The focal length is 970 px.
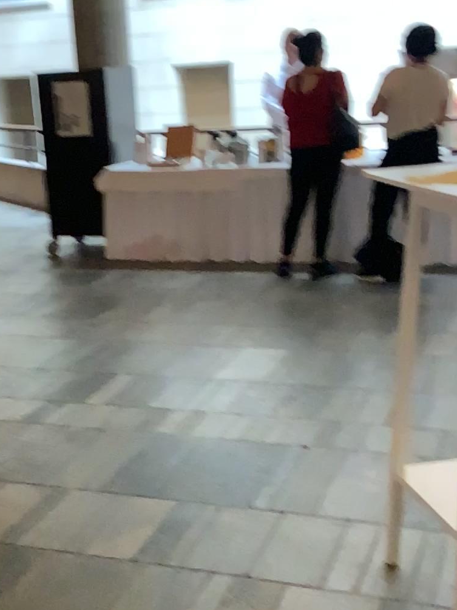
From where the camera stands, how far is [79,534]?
319 cm

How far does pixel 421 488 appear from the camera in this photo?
2669mm

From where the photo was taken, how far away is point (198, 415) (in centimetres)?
425

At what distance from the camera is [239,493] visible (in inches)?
136

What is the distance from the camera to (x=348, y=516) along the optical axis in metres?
3.25

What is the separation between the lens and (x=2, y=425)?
13.9 feet

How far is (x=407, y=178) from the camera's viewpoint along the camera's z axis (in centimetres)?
258
